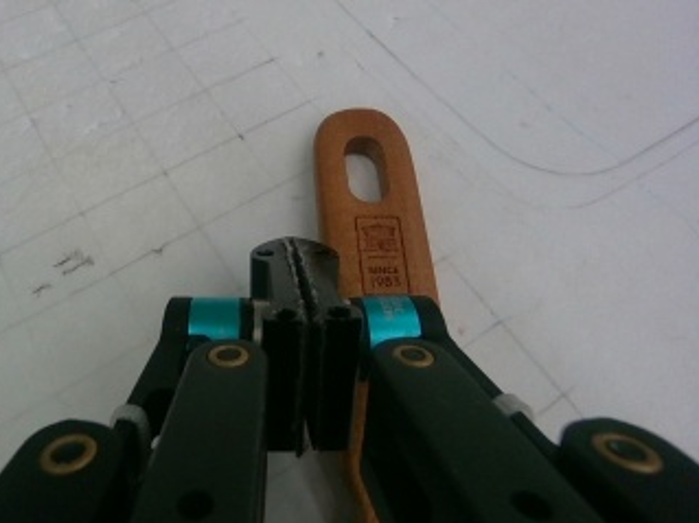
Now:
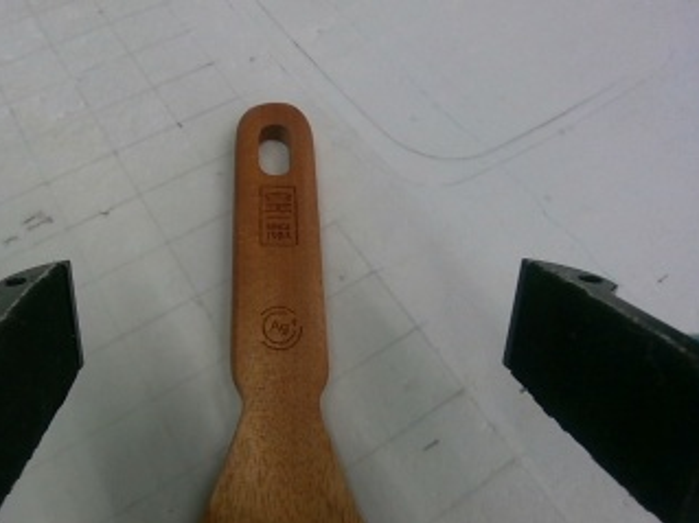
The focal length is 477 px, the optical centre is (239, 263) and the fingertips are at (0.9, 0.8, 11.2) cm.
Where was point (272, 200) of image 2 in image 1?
[372, 235]
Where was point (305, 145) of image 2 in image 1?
[403, 162]
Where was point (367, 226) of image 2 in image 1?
[484, 263]
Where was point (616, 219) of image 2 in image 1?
out of view
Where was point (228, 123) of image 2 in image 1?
[301, 134]
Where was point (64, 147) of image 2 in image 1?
[101, 167]
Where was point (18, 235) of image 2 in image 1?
[51, 282]
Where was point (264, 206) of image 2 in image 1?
[362, 244]
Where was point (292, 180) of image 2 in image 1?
[393, 209]
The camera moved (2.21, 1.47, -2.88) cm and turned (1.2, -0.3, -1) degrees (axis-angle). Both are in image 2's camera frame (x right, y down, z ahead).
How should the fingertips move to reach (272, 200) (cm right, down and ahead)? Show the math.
In image 1: (372, 235)
Lens distortion: small
With the camera's turn undone = (372, 235) rotated by (-1.2, 0.3, 1) degrees = (375, 247)
Disparity in x = 375 - 272 = 103 px
Pixels from centre = 375 - 239 = 136 px
Depth = (focal length · move right - pixels from centre · move ahead) / disparity = (477 · 2.21 - 136 · (-2.88)) / 103 = (1054.17 - (-391.68)) / 103 = 1445.85 / 103 = 14.0 cm
Right of the camera = (x - centre x) · depth / focal length = (272 - 239) · 14.0 / 477 = 1.0 cm
Down from the camera = (y - centre y) · depth / focal length = (200 - 263) · 14.0 / 477 = -1.8 cm
Offset = (right, down, depth) - fingertips = (1.0, -1.8, 14.0) - (0.9, 0.8, 11.2) = (0.1, -2.6, 2.8) cm
Between the fingers? no
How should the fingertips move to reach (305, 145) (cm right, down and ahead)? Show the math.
In image 1: (403, 162)
Lens distortion: small
With the camera's turn undone = (403, 162) rotated by (-1.2, 0.3, 1) degrees = (407, 175)
Disparity in x = 407 - 305 = 102 px
Pixels from centre = 407 - 239 = 168 px
Depth = (focal length · move right - pixels from centre · move ahead) / disparity = (477 · 2.21 - 168 · (-2.88)) / 102 = (1054.17 - (-483.84)) / 102 = 1538.01 / 102 = 15.1 cm
Right of the camera = (x - centre x) · depth / focal length = (305 - 239) · 15.1 / 477 = 2.1 cm
Down from the camera = (y - centre y) · depth / focal length = (145 - 263) · 15.1 / 477 = -3.7 cm
Offset = (right, down, depth) - fingertips = (2.1, -3.7, 15.1) - (0.9, 0.8, 11.2) = (1.2, -4.5, 3.9) cm
Between the fingers? no
